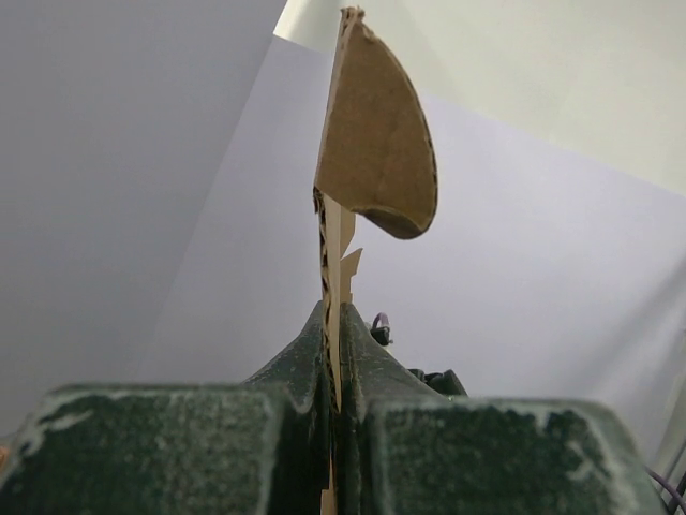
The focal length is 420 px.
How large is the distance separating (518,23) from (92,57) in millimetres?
797

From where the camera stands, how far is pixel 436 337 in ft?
2.712

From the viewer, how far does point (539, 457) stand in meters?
0.033

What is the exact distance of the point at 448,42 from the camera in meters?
0.886

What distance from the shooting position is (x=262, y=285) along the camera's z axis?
2.947ft

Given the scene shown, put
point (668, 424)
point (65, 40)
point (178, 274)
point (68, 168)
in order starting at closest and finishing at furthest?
point (65, 40) < point (68, 168) < point (668, 424) < point (178, 274)

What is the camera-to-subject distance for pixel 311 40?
91.8 cm

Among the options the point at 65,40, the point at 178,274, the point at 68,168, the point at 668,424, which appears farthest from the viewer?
the point at 178,274

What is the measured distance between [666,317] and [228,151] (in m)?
0.921

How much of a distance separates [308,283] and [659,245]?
66.2 centimetres

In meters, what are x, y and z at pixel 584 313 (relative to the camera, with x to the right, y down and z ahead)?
(0.454, 0.100, 0.779)

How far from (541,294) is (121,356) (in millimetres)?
869

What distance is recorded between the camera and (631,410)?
75.8 centimetres

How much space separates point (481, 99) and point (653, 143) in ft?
1.117

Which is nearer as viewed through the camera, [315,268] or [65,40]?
[65,40]

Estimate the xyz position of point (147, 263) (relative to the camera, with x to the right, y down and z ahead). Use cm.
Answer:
(-39.5, 0.6, 84.7)

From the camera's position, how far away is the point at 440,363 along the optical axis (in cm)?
82.7

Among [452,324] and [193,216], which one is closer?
[452,324]

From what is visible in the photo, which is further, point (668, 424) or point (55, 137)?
point (668, 424)

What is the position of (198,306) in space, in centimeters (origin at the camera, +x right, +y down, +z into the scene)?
(-31.8, 10.2, 93.1)

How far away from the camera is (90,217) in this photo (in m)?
0.680

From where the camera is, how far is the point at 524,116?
0.855 m

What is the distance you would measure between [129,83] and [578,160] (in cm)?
79.3
